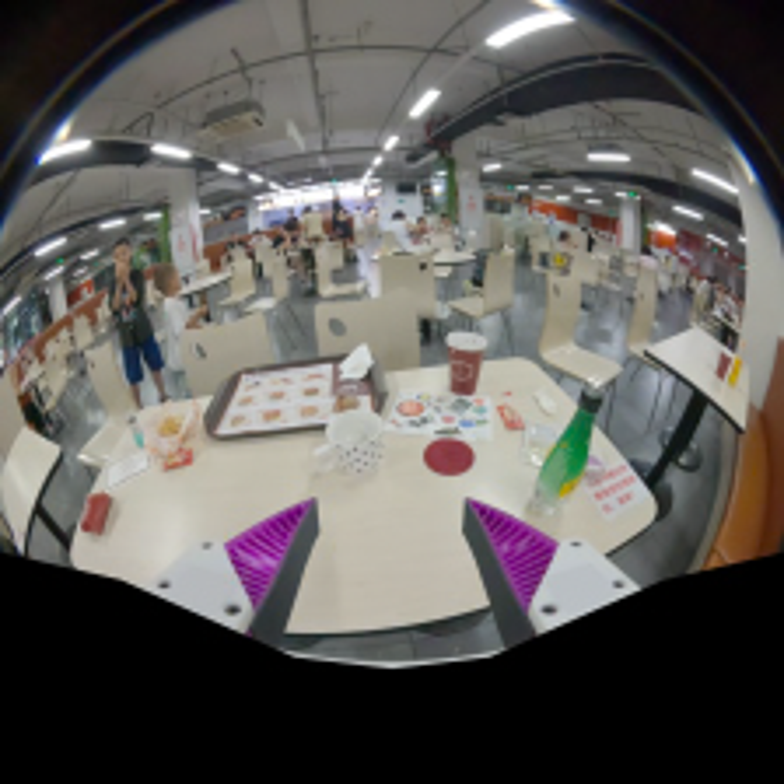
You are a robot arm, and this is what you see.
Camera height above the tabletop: 15.4in
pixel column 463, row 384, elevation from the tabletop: 1.1in
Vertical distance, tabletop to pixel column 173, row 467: 0.0in
